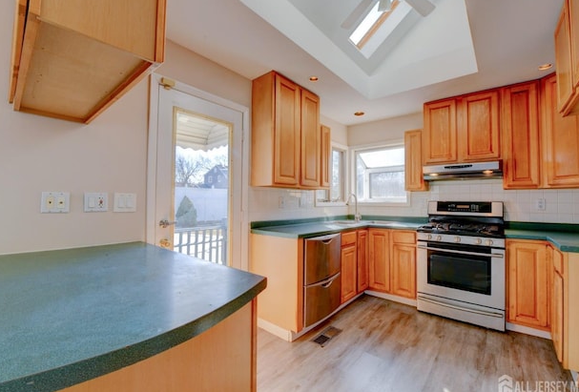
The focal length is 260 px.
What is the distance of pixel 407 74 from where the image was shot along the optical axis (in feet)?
9.10

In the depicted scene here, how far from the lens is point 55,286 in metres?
0.83

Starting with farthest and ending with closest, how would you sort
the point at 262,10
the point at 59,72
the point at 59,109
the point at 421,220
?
the point at 421,220, the point at 262,10, the point at 59,109, the point at 59,72

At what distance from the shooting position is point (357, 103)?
314 centimetres

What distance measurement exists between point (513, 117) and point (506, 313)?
1.88m

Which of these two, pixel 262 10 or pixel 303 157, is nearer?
pixel 262 10

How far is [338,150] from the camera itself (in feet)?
13.2

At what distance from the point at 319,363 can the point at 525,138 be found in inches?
111

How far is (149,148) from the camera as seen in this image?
72.4 inches

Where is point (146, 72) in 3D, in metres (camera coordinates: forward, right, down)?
(0.86, -0.46, -0.40)

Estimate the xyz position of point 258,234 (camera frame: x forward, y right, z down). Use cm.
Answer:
(253, -29, 37)

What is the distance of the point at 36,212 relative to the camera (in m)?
1.38

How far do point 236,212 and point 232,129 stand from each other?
76 centimetres

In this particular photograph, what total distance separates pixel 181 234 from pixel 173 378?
59.0 inches

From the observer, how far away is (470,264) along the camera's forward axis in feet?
8.23

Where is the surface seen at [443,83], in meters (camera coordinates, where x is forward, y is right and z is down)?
(2.58, 1.52, -1.11)

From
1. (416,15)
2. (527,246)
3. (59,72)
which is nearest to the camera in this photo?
(59,72)

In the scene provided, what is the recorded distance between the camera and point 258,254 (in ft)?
8.29

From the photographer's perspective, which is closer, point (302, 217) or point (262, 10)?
point (262, 10)

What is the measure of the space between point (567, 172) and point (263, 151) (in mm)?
2714

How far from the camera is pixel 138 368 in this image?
1.94 ft

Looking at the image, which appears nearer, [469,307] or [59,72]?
[59,72]

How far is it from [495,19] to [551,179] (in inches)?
63.6
